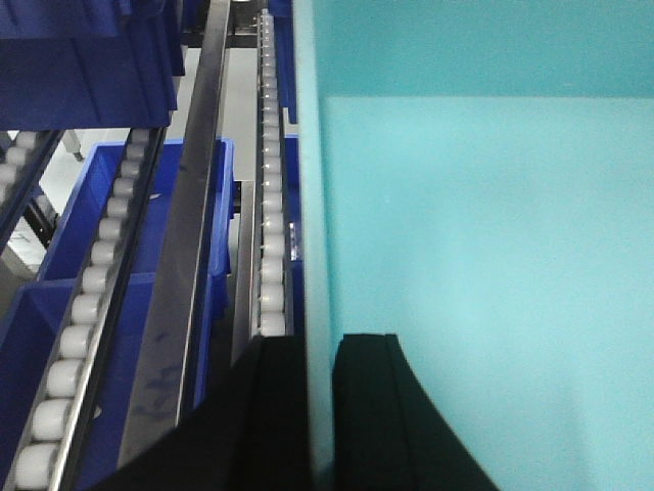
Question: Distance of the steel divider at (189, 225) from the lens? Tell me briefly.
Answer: Approximately 492 mm.

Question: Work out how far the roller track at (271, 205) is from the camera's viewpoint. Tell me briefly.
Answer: I'd estimate 599 mm.

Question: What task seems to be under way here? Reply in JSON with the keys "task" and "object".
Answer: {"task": "holding or moving a bin at a roller rack", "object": "light teal bin"}

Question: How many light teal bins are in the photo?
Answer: There is one light teal bin.

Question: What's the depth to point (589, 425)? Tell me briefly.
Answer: It's about 188 mm away.

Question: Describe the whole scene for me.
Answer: A light teal bin with a plain, empty-looking inside fills the right side of the view, with dark gripper-like parts at its near edge. On the left are metal rails and tracks of white rollers, with dark blue bins above and below them.

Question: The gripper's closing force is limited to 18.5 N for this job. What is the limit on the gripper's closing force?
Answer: 18.5 N

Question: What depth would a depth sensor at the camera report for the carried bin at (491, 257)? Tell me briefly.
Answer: Its depth is about 207 mm.

